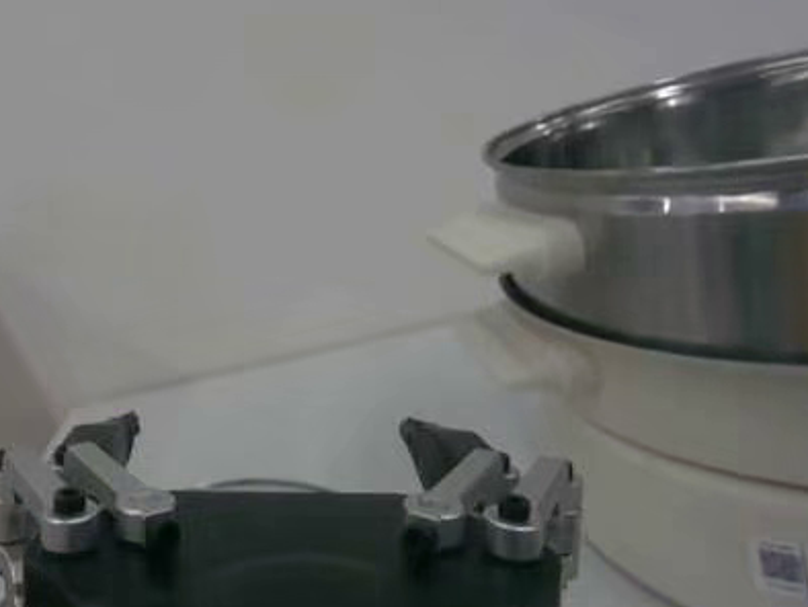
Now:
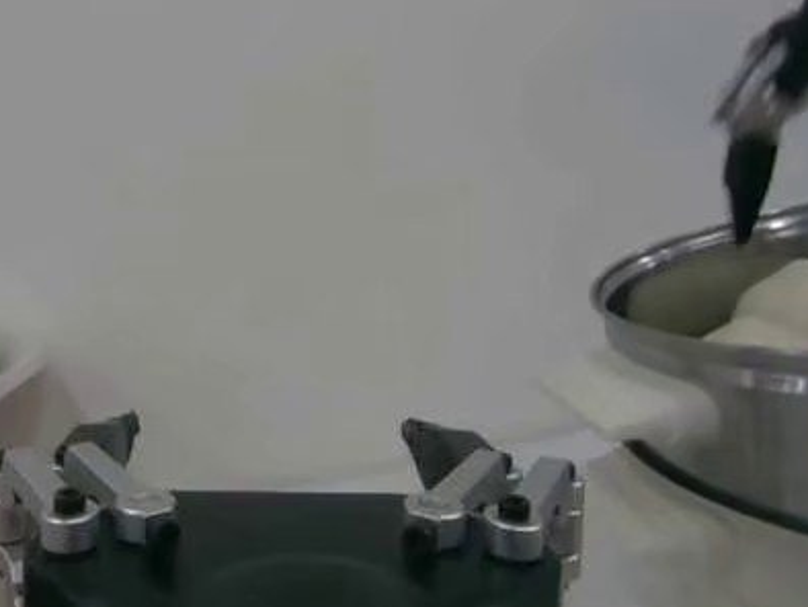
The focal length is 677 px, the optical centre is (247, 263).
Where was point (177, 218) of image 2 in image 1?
[87, 105]
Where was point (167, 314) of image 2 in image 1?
[79, 207]
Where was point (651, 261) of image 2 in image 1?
[546, 128]
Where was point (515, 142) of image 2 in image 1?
[430, 26]
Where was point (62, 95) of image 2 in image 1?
out of view
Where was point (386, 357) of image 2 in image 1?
[301, 247]
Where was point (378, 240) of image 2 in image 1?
[293, 128]
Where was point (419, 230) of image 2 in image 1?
[334, 117]
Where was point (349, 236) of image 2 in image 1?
[264, 124]
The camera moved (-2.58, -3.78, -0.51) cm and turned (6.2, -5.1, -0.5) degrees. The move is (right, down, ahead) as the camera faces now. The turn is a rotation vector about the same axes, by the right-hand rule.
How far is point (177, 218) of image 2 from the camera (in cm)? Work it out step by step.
In image 1: (87, 105)
Lens distortion: small
Without the rotation = (87, 105) rotated by (-6.2, 5.1, 0.5) degrees = (153, 182)
Shift in y = 182 - 218 = -36 px
Pixels from centre = 182 - 263 = -81 px
Depth = (focal length × move down - pixels from centre × move ahead) / shift = (677 × (-3.78) - (-81) × (-0.51)) / (-36) = (-2559.06 - 41.31) / (-36) = -2600.37 / (-36) = 72.2 cm
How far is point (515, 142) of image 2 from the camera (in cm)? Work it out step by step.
In image 1: (430, 26)
Lens distortion: small
Without the rotation = (430, 26) rotated by (-6.2, 5.1, 0.5) degrees = (491, 102)
Shift in y = 102 - 142 = -40 px
Pixels from centre = 102 - 263 = -161 px
Depth = (focal length × move down - pixels from centre × move ahead) / shift = (677 × (-3.78) - (-161) × (-0.51)) / (-40) = (-2559.06 - 82.11) / (-40) = -2641.17 / (-40) = 66.0 cm
